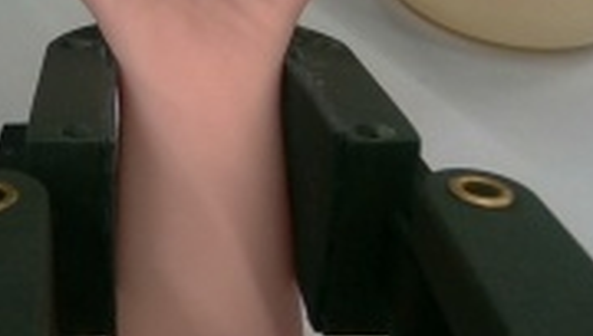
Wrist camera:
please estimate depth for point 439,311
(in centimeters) Roughly 7.7cm.
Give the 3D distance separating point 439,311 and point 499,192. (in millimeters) Roughly 14mm.
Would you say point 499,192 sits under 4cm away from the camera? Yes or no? No.
